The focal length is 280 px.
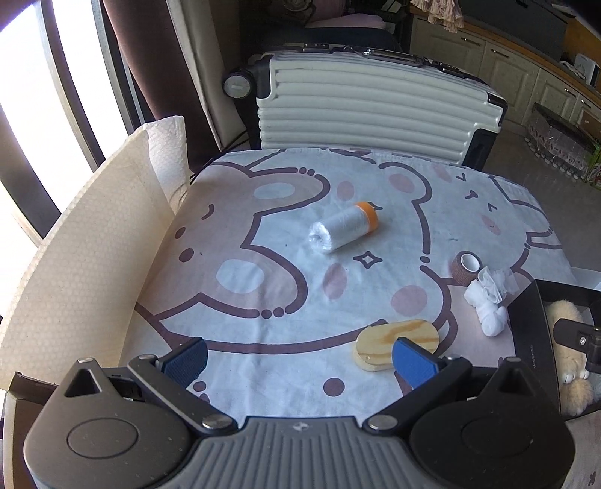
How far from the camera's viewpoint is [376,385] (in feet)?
0.868

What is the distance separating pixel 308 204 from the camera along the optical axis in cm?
41.6

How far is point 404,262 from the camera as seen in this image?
351 mm

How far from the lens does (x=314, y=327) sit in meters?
0.305

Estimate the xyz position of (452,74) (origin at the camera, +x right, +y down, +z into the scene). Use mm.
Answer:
(298, -392, 381)

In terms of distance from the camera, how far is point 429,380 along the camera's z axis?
0.256 ft

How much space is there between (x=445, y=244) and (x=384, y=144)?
0.239 metres

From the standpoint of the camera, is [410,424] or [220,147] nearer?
[410,424]

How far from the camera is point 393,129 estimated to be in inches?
17.68

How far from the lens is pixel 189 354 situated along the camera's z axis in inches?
4.54

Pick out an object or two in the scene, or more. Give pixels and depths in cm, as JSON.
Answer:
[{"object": "white suitcase", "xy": [368, 102], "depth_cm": 41.0}, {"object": "orange cap", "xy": [369, 216], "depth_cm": 35.0}, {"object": "cream bubble-wrap sheet", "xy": [83, 241], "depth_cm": 24.9}, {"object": "knotted white cloth", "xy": [488, 301], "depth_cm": 28.0}, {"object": "black box", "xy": [530, 331], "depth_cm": 24.7}, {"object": "oval wooden block", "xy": [379, 342], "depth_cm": 26.8}]

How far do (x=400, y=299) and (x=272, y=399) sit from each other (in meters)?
0.185

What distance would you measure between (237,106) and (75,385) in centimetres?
54.2

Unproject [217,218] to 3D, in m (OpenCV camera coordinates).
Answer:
(-0.125, -0.086, 0.409)

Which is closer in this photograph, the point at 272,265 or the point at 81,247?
the point at 81,247

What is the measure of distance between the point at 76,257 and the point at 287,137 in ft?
1.354

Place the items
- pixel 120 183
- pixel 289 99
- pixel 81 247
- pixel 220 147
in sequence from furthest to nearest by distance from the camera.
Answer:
pixel 220 147, pixel 289 99, pixel 120 183, pixel 81 247

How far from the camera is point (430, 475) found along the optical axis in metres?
0.041
